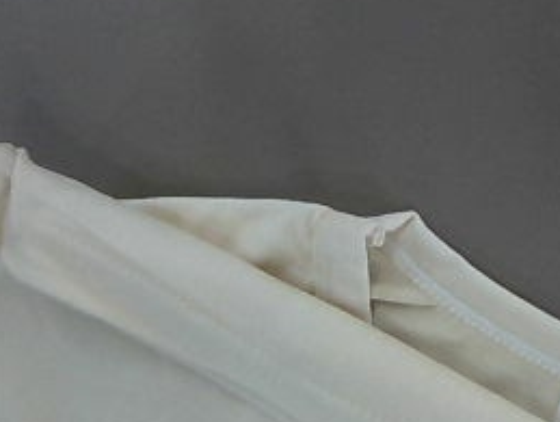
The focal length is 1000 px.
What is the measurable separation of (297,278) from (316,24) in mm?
80

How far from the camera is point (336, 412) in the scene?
318 millimetres

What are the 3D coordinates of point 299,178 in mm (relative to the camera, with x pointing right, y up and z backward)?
(6, 10, -319)

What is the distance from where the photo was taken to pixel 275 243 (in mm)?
322

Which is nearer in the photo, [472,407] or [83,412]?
[472,407]

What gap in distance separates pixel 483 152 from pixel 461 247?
0.096 feet

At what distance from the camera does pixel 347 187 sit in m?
0.313

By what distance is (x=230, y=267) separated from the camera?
325 millimetres

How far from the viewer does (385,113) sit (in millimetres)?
303

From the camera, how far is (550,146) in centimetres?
28.1

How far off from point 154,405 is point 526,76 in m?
0.165

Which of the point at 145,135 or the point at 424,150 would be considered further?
the point at 145,135

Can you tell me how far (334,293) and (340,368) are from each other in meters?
0.023

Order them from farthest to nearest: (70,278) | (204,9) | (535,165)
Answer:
(70,278)
(204,9)
(535,165)

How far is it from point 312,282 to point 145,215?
0.060m

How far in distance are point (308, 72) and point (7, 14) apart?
0.118m

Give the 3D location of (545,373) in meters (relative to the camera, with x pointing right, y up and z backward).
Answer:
(0.076, -0.047, -0.288)

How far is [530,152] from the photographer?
28.4 cm

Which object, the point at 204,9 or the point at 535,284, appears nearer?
the point at 535,284

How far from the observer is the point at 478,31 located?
11.26 inches

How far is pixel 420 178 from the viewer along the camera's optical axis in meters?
0.301

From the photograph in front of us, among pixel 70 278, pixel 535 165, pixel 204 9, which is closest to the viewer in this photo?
pixel 535 165

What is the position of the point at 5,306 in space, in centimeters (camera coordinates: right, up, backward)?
(-9.3, -3.2, -37.2)
